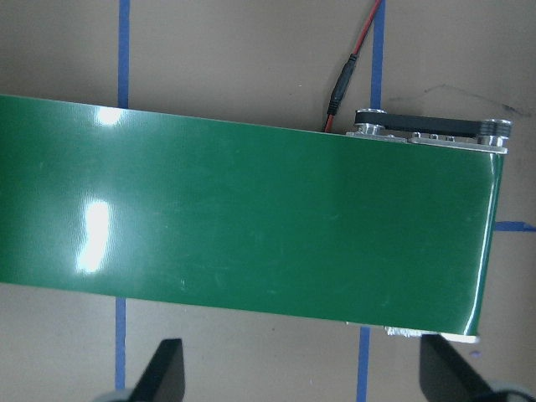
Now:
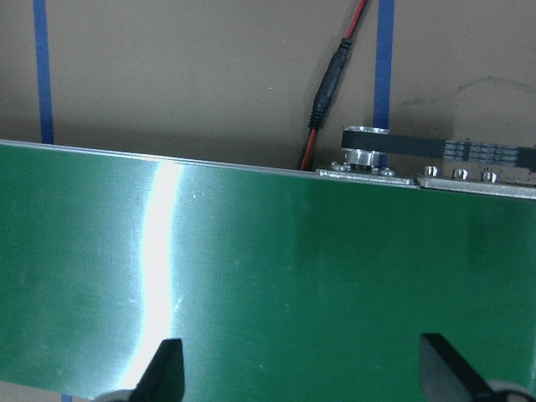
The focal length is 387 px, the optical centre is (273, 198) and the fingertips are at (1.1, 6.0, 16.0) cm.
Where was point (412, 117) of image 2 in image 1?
[395, 109]
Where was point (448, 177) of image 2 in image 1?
[427, 137]
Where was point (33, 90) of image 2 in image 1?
[114, 77]
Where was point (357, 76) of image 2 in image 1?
[359, 80]
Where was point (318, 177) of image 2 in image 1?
[346, 135]
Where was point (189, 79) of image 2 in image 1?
[239, 76]
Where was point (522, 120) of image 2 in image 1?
[463, 113]
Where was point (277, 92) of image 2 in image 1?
[304, 88]
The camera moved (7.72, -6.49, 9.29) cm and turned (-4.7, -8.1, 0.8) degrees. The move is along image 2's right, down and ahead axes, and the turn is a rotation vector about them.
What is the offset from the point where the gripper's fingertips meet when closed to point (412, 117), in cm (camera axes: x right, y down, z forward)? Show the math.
Match in image 1: (395, 109)
Lens distortion: small
Corrected for the turn = (395, 109) rotated by (4.7, 8.1, -0.8) degrees = (461, 66)
Shift in y = 66 - 117 = -51 px
Pixels from centre = 66 - 198 = -132 px
Depth = (focal length * move down - pixels from centre * move ahead) / shift = (387 * (-6.49) - (-132) * 9.29) / (-51) = (-2511.63 - (-1226.28)) / (-51) = -1285.35 / (-51) = 25.2 cm
Right of the camera = (x - centre x) * depth / focal length = (412 - 273) * 25.2 / 387 = 9.1 cm
Down from the camera = (y - centre y) * depth / focal length = (117 - 198) * 25.2 / 387 = -5.3 cm
Offset = (right, down, depth) - fingertips = (9.1, -5.3, 25.2) - (1.1, 6.0, 16.0) = (8.0, -11.3, 9.2) cm
If I closed now, would that point be between the fingertips? no
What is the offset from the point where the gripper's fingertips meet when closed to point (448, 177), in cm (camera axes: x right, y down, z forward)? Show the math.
Match in image 1: (427, 137)
Lens distortion: small
Corrected for the turn = (427, 137) rotated by (4.7, 8.1, -0.8) degrees = (497, 96)
Shift in y = 96 - 177 = -81 px
Pixels from centre = 96 - 198 = -102 px
Depth = (focal length * move down - pixels from centre * move ahead) / shift = (387 * (-6.49) - (-102) * 9.29) / (-81) = (-2511.63 - (-947.58)) / (-81) = -1564.05 / (-81) = 19.3 cm
Right of the camera = (x - centre x) * depth / focal length = (448 - 273) * 19.3 / 387 = 8.7 cm
Down from the camera = (y - centre y) * depth / focal length = (177 - 198) * 19.3 / 387 = -1.0 cm
Offset = (right, down, depth) - fingertips = (8.7, -1.0, 19.3) - (1.1, 6.0, 16.0) = (7.6, -7.0, 3.3) cm
If I closed now, would that point be between the fingertips? no
